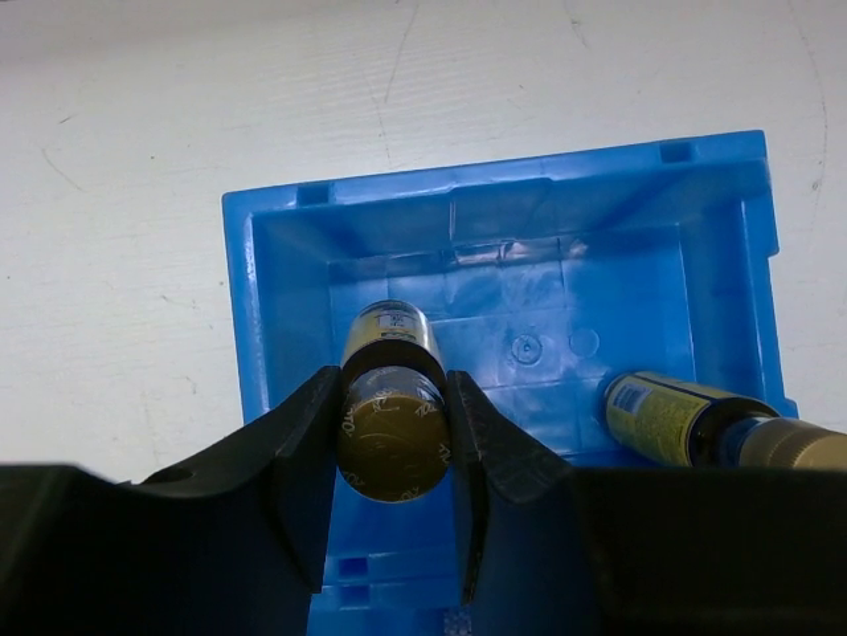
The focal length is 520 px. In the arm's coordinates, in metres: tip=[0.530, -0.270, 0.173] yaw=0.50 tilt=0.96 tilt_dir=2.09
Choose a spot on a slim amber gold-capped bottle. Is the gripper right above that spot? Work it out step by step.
Slim amber gold-capped bottle: at (389, 431)
Spot straight below the gripper: (394, 381)
Error right in the picture ≈ 0.001 m
Error up in the picture ≈ -0.010 m
Picture right, in the arm's axes = (cos(yaw), sin(yaw)) = (cos(0.50), sin(0.50)) = (0.878, 0.479)
Picture up, in the arm's axes = (-sin(yaw), cos(yaw)) = (-0.479, 0.878)
Move = error right × picture right + error up × picture up = 0.001 × (0.878, 0.479) + (-0.010) × (-0.479, 0.878) = (0.006, -0.008) m
Goal = tip + move = (0.530, -0.270) + (0.006, -0.008) = (0.536, -0.278) m
Length of the move = √(0.006² + (-0.008)²) = 0.010 m
Lined up (within 0.02 m)? 0.010 < 0.02, so yes
